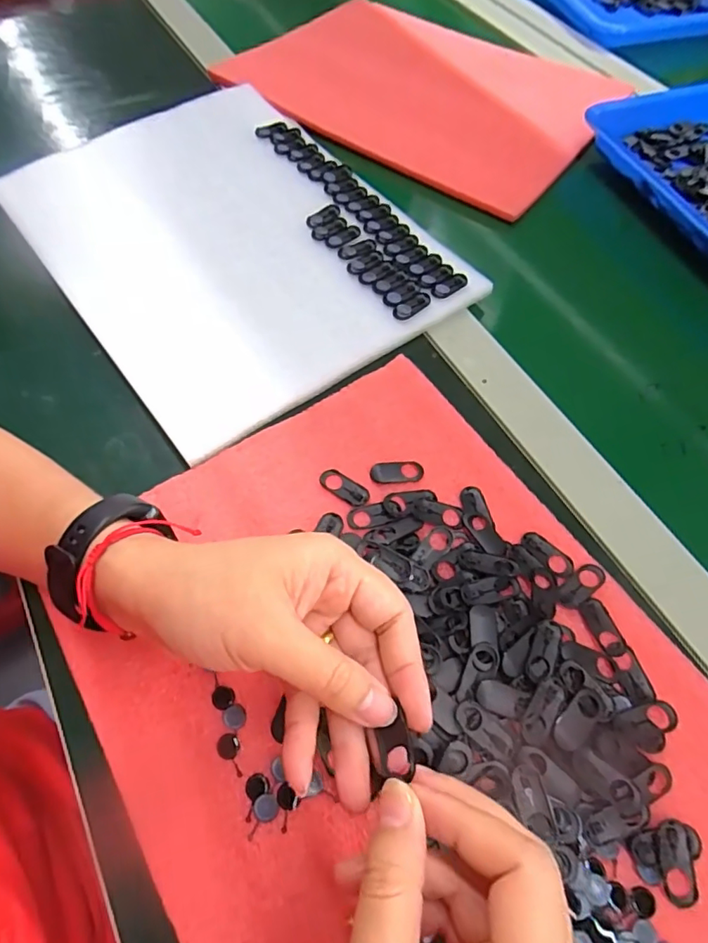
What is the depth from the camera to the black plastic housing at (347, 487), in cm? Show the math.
Edges: (321, 474), (367, 502)
Physical size across the view ≈ 3.2 cm
Size in pixels = sqrt((367 - 321)^2 + (502 - 474)^2) = 54 px
Focal length ≈ 530 px
Distance = focal length * physical size / size in pixels = 530 * 3.2 / 54 = 31.4 cm
